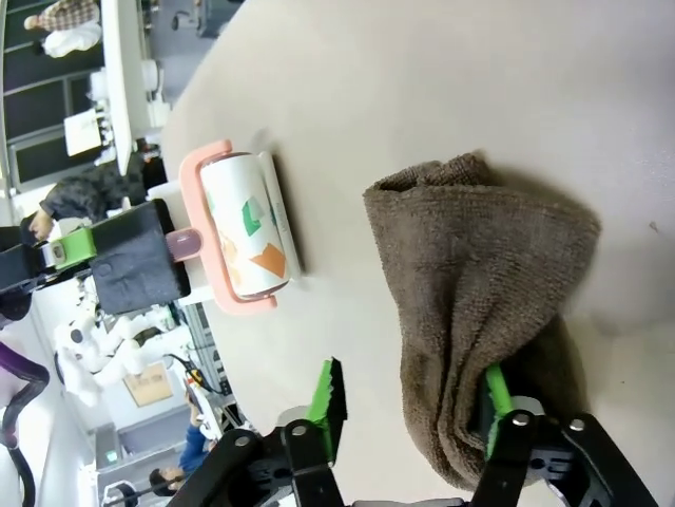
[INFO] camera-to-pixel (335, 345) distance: 30.1 centimeters
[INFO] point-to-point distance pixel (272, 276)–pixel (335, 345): 7.6 centimeters
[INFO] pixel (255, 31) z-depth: 26.3 centimeters
